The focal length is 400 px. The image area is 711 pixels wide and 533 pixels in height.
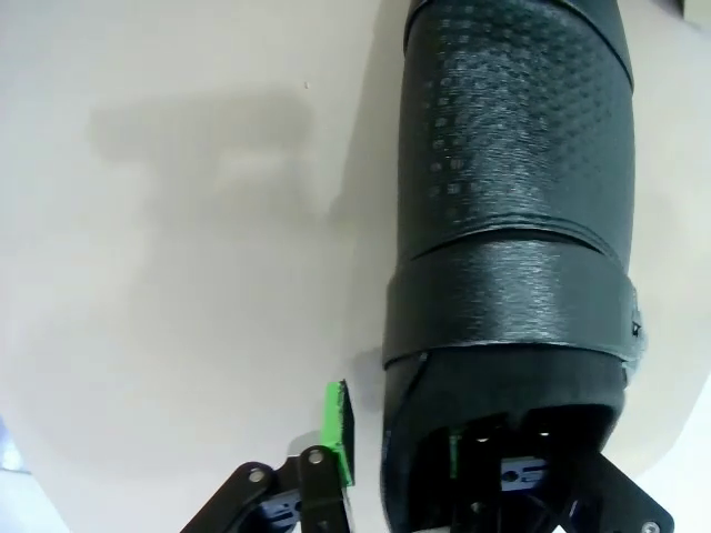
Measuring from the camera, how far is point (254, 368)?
0.544ft

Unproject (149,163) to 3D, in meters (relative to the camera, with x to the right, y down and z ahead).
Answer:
(-0.075, -0.044, 0.123)

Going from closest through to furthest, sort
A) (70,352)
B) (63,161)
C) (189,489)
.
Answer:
1. (63,161)
2. (70,352)
3. (189,489)

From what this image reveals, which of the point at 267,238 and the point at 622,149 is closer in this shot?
the point at 622,149

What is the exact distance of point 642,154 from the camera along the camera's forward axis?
6.97 inches

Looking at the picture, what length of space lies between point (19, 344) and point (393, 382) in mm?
164

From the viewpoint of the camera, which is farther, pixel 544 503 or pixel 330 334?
pixel 330 334

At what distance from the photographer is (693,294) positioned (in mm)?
243

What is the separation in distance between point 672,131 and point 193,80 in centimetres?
25.3

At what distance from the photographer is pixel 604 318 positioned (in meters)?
0.089

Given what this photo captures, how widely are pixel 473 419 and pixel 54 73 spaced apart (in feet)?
0.568

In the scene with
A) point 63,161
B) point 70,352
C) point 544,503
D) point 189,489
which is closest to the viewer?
point 544,503

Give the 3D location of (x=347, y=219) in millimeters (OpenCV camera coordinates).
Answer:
(-6, -26, 151)

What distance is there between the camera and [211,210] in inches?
5.34

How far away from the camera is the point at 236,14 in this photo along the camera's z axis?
0.361ft

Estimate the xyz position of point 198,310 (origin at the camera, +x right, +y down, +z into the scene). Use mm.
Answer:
(-65, 9, 149)

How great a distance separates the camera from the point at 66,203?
4.65 inches

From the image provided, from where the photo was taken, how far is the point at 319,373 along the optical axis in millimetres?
176

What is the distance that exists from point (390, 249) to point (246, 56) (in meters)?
0.092

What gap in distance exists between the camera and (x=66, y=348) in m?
0.138

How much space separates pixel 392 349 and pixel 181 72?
0.372 ft

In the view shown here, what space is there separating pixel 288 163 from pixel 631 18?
0.642 ft

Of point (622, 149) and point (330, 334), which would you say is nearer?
point (622, 149)
